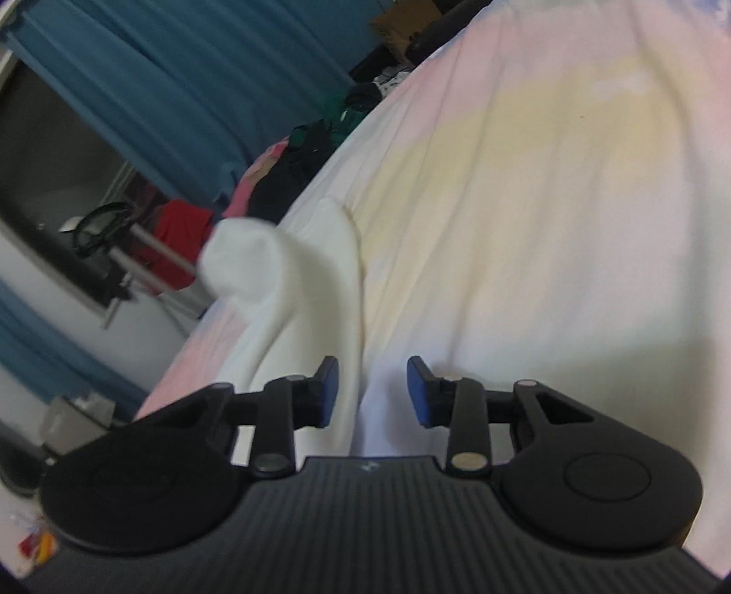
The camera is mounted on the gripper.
Can you see whether the spot at 381,129 or the spot at 360,283 is farther from the camera? the spot at 381,129
What distance is there between the sheet near 526,206 and the spot at 125,185 in m? Answer "None" if you can't see it. 1.924 m
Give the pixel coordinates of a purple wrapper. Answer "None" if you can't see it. None
How far apart are the spot at 500,266 and the spot at 590,83 in real space, point to point in m? 0.222 m
